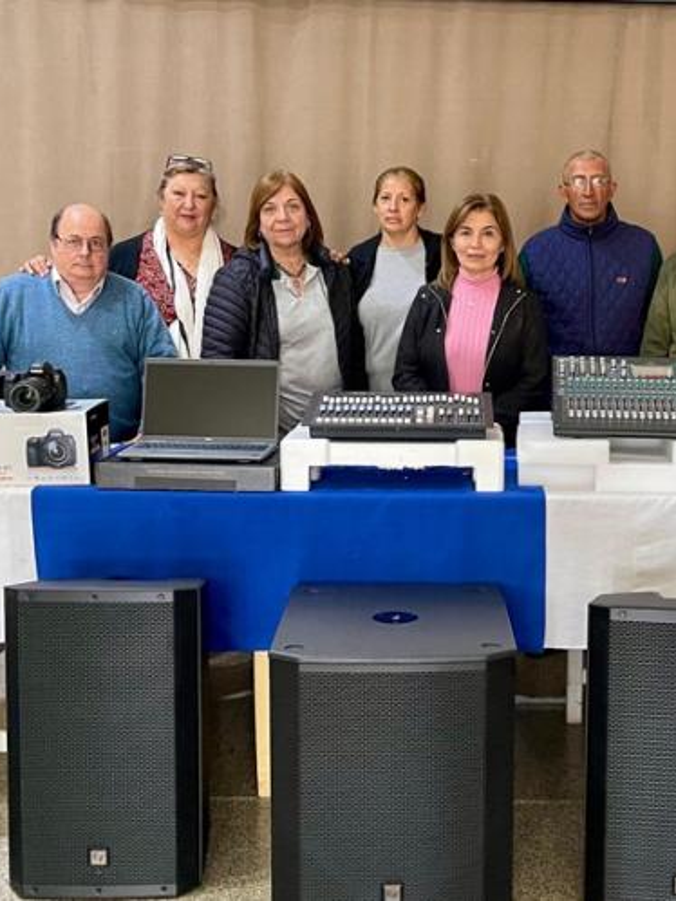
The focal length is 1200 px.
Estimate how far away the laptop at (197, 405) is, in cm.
272.5
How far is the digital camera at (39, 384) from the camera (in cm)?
261.5
